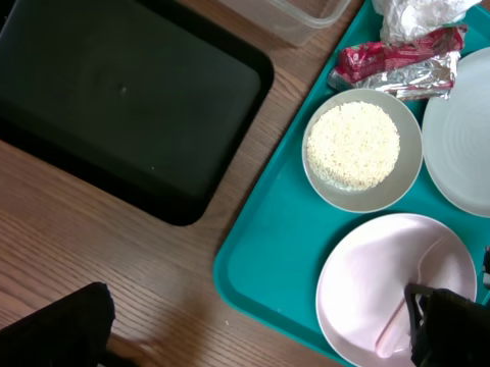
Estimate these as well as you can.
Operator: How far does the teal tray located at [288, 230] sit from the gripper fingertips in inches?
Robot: 10.9
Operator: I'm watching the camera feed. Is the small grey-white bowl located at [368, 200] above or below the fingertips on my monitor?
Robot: above
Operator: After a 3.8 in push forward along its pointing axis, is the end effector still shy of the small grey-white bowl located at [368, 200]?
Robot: yes
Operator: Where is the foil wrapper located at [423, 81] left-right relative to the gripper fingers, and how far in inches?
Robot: right by 5.9
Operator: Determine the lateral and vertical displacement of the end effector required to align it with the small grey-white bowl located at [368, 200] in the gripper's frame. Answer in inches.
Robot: right by 4.1, then down by 3.9
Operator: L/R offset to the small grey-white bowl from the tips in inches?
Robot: right by 4.1
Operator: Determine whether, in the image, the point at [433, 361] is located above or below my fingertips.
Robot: below
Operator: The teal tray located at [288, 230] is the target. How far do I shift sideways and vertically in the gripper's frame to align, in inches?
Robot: right by 0.8, then down by 5.4
